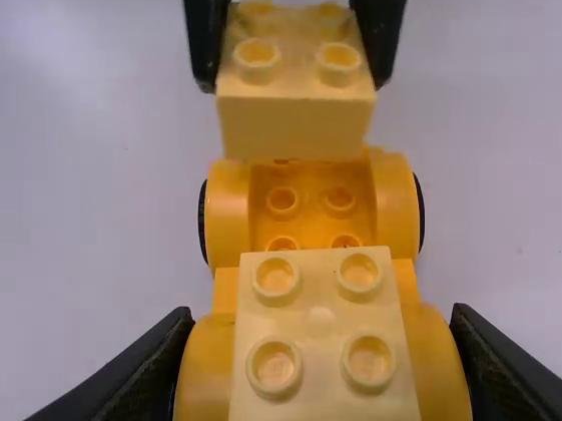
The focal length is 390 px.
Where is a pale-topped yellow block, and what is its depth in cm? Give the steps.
Pixel: (322, 353)
Endpoints: (235, 333), (404, 333)
Span in the image = 404 - 235 = 169 px
Actual span: about 3.1 cm
Distance = focal length * actual span / span in the image = 390 * 3.1 / 169 = 7.2 cm
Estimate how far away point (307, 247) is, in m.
0.103
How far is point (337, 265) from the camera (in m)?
0.079
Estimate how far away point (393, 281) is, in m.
0.078
